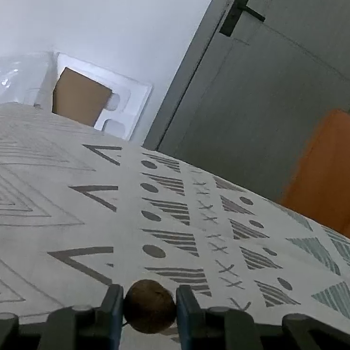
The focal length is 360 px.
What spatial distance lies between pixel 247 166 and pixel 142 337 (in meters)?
1.637

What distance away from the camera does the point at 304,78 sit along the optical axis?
159.0 centimetres

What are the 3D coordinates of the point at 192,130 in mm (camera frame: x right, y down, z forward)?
(83, -215, 1692)

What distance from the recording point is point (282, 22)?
1474 mm

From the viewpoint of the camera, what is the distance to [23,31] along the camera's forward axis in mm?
1451

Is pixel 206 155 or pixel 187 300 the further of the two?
pixel 206 155

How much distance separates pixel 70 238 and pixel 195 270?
3.85 inches

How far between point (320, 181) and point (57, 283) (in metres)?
0.601

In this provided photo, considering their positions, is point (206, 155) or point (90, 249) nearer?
point (90, 249)

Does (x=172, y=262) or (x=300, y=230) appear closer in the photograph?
(x=172, y=262)

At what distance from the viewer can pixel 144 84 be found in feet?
5.183

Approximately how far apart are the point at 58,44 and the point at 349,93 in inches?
56.24

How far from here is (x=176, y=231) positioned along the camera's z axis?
303mm

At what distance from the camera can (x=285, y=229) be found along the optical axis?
41.3 centimetres

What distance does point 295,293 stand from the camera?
0.983 feet

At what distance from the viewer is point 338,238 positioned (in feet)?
1.545

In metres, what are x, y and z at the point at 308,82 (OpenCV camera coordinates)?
(0.649, -0.457, 1.599)

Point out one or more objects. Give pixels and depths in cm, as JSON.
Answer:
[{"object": "small round brown fruit", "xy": [150, 305], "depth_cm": 12.8}]
